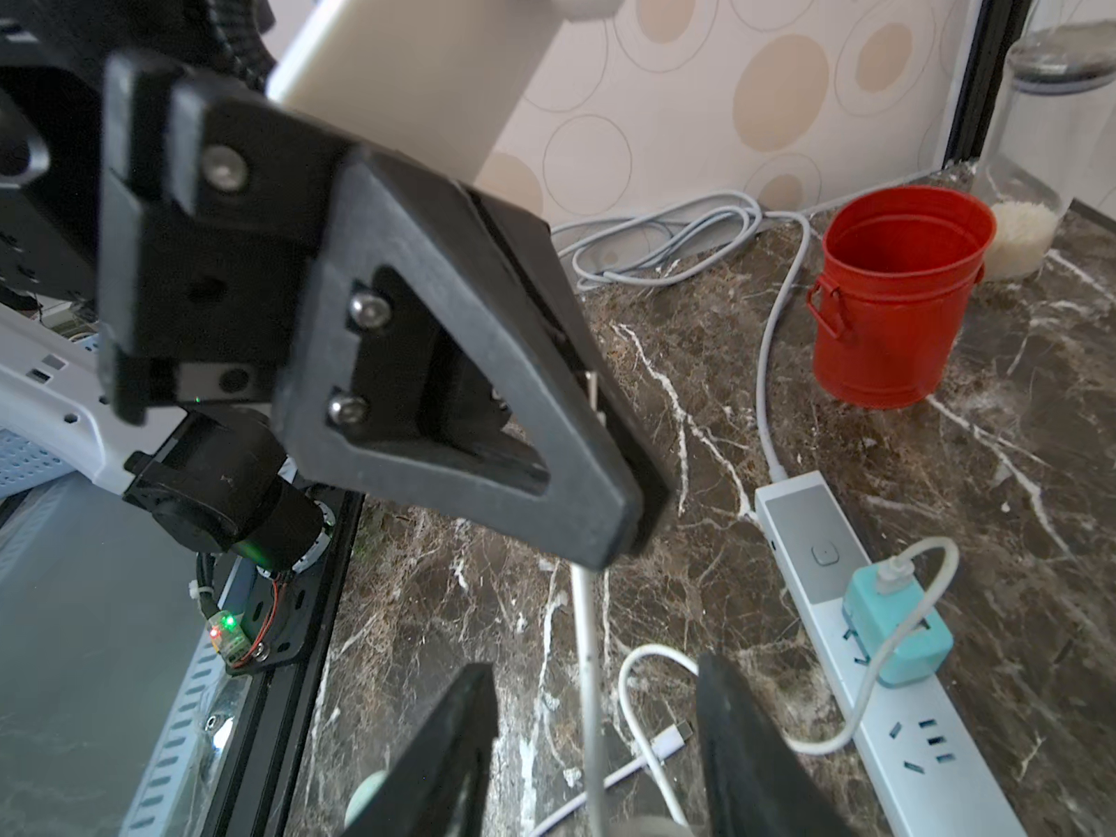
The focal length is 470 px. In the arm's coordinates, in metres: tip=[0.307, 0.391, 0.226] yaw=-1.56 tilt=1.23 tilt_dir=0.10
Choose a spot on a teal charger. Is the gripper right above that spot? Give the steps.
Teal charger: at (897, 630)
Going straight down, the gripper lands at: (694, 809)
Gap right in the picture ≈ 0.096 m
Gap up in the picture ≈ 0.044 m
Picture right, in the arm's axes = (cos(yaw), sin(yaw)) = (cos(-1.56), sin(-1.56)) = (0.011, -1.000)
Picture up, in the arm's axes = (-sin(yaw), cos(yaw)) = (1.000, 0.011)
Move = gap right · picture right + gap up · picture up = 0.096 · (0.011, -1.000) + 0.044 · (1.000, 0.011) = (0.045, -0.096) m
New position = tip + move = (0.307, 0.391) + (0.045, -0.096) = (0.352, 0.295) m
Distance to move = √(0.045² + (-0.096)²) = 0.106 m
Lined up (within 0.02 m)? 0.106 ≥ 0.02, so no
